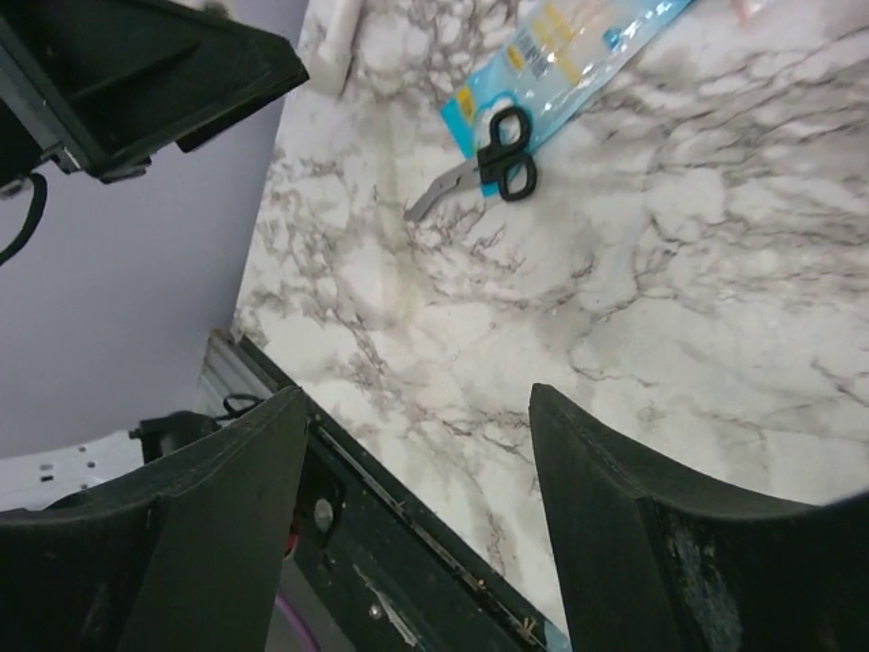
Operator: Do the gripper's fingertips sit within 36 cm of the scissors at (496,163), measured in a straight line?
a. Yes b. No
Robot: a. Yes
Operator: Going by the picture alone, is the scissors at (496,163) up or down from the packet at (568,46)? Choose one.
a. up b. down
Robot: b. down
Operator: Is the gripper located left or right of the packet at (568,46) in the camera view?
a. left b. right
Robot: a. left
Operator: Does moving the gripper forward 40 cm result in the fingertips stopping short of the packet at (568,46)?
a. Yes b. No
Robot: b. No
